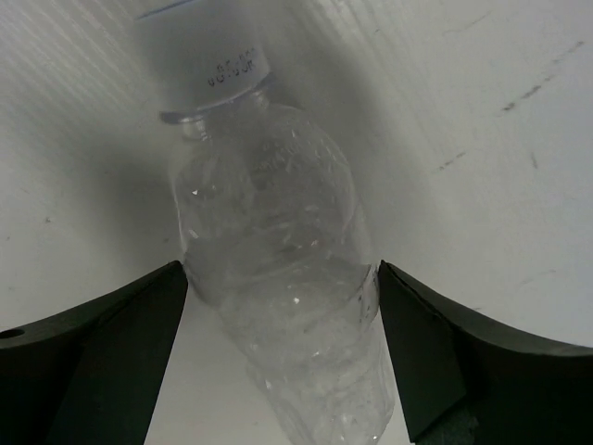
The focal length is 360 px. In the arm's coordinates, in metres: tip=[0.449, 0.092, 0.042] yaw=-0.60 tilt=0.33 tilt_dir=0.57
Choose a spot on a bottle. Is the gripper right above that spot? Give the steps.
Bottle: at (276, 245)
Going straight down, the gripper lands at: (280, 263)
Error right in the picture ≈ -0.001 m
Error up in the picture ≈ 0.007 m
Picture right, in the arm's axes = (cos(yaw), sin(yaw)) = (cos(-0.60), sin(-0.60)) = (0.825, -0.565)
Picture up, in the arm's axes = (-sin(yaw), cos(yaw)) = (0.565, 0.825)
Move = error right × picture right + error up × picture up = -0.001 × (0.825, -0.565) + 0.007 × (0.565, 0.825) = (0.003, 0.006) m
Goal = tip + move = (0.449, 0.092) + (0.003, 0.006) = (0.452, 0.098) m
Distance to move = √(0.003² + 0.006²) = 0.007 m
Lined up (within 0.02 m)? 0.007 < 0.02, so yes
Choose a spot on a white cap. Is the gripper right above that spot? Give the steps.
White cap: at (200, 46)
Going straight down, the gripper lands at: (280, 263)
Error right in the picture ≈ -0.024 m
Error up in the picture ≈ 0.079 m
Picture right, in the arm's axes = (cos(yaw), sin(yaw)) = (cos(-0.60), sin(-0.60)) = (0.825, -0.565)
Picture up, in the arm's axes = (-sin(yaw), cos(yaw)) = (0.565, 0.825)
Move = error right × picture right + error up × picture up = -0.024 × (0.825, -0.565) + 0.079 × (0.565, 0.825) = (0.025, 0.079) m
Goal = tip + move = (0.449, 0.092) + (0.025, 0.079) = (0.474, 0.171) m
Distance to move = √(0.025² + 0.079²) = 0.083 m
Lined up (within 0.02 m)? 0.083 ≥ 0.02, so no
